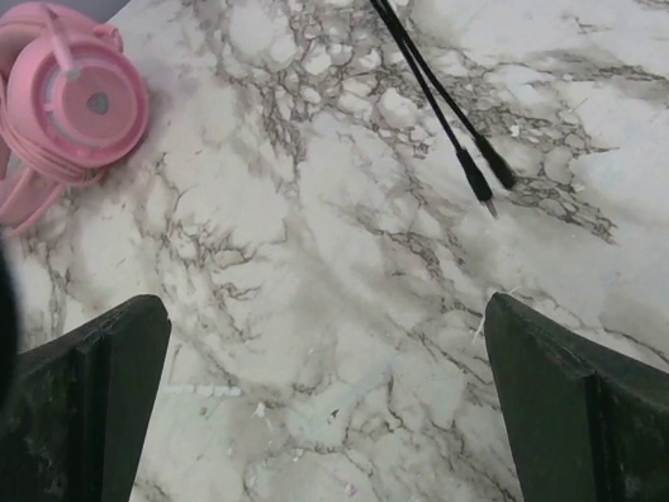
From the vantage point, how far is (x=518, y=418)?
4.81 inches

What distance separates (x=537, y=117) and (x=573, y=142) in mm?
29

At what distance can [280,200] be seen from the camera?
0.38 metres

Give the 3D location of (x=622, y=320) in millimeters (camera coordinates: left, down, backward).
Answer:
(-138, 33, -260)

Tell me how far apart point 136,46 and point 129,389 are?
510mm

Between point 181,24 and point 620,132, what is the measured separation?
0.41m

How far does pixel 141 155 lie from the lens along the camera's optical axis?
0.47m

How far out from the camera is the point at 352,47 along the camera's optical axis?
1.376 ft

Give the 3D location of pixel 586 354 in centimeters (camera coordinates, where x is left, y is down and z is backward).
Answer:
(-4.5, 1.9, -9.8)

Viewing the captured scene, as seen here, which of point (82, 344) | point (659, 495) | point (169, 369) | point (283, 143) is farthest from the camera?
point (283, 143)

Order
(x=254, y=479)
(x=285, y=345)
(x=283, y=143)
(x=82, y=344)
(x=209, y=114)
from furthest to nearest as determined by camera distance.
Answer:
(x=209, y=114) > (x=283, y=143) > (x=285, y=345) > (x=254, y=479) > (x=82, y=344)

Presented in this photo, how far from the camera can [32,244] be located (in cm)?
47.2

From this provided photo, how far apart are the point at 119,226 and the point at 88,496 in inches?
14.14

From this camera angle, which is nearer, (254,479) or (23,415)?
(23,415)

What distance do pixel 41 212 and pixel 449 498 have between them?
373mm

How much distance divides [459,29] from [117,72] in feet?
0.87

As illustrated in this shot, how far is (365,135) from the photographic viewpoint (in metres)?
0.38

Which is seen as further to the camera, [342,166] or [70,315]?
[70,315]

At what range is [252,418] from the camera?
315 mm

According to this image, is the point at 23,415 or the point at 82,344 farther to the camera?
the point at 82,344

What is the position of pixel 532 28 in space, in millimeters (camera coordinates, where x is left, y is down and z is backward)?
(-132, -148, -359)

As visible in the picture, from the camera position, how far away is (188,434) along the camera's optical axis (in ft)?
1.08

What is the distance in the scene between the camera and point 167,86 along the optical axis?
0.49m
